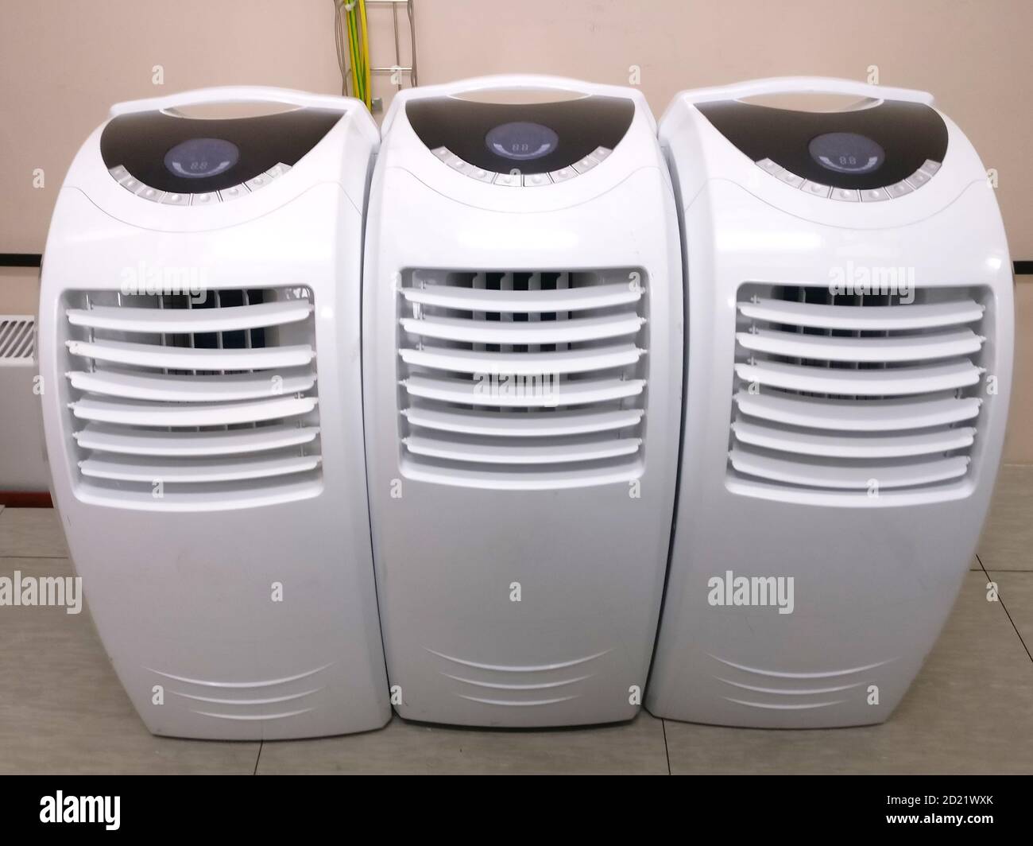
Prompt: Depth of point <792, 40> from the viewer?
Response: 2.2 metres.

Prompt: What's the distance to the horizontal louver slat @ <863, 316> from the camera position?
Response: 1.6 metres.

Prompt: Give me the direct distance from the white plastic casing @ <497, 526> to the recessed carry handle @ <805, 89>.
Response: 0.6 metres.

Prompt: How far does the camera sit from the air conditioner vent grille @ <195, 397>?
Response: 1.6 metres.

